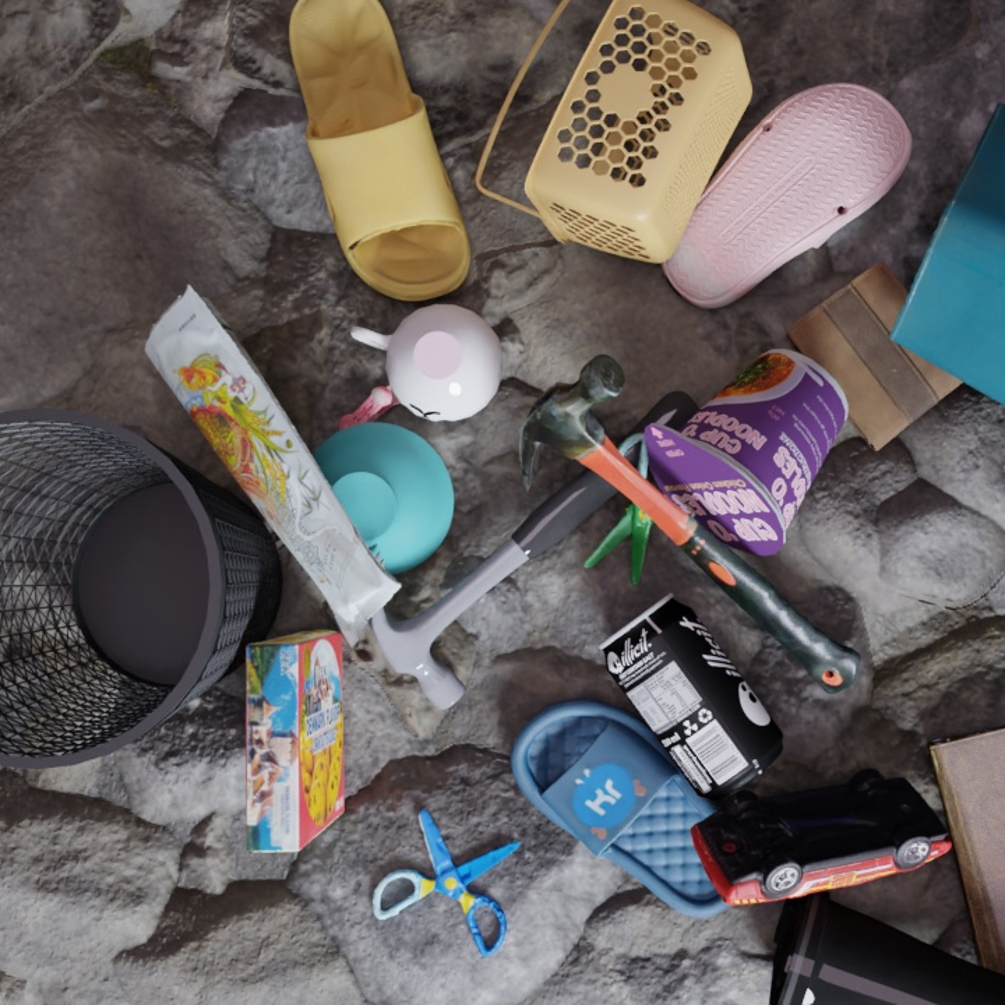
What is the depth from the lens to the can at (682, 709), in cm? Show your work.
Opposite edges: (633, 619), (752, 779)
True size parallel to the image plane ≈ 15.2 cm
Size in pixels = √((752 − 633)² + (779 − 619)²) = 199 px
Focal length ≈ 1280 px
Depth = focal length × true size / size in pixels = 1280 × 15.2 / 199 = 97.8 cm
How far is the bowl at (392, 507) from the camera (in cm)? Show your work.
Opposite edges: (341, 429), (421, 563)
True size parallel to the image plane ≈ 12.0 cm
Size in pixels = √((421 − 341)² + (563 − 429)²) = 156 px
Depth = focal length × true size / size in pixels = 1280 × 12.0 / 156 = 98.5 cm
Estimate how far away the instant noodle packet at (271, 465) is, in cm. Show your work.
Opposite edges: (166, 310), (378, 613)
True size parallel to the image plane ≈ 27.5 cm
Size in pixels = √((378 − 166)² + (613 − 310)²) = 370 px
Depth = focal length × true size / size in pixels = 1280 × 27.5 / 370 = 95.1 cm
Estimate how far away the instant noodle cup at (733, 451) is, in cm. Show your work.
Opposite edges: (793, 349), (703, 525)
True size parallel to the image plane ≈ 14.9 cm
Size in pixels = √((793 − 703)² + (525 − 349)²) = 198 px
Depth = focal length × true size / size in pixels = 1280 × 14.9 / 198 = 96.3 cm
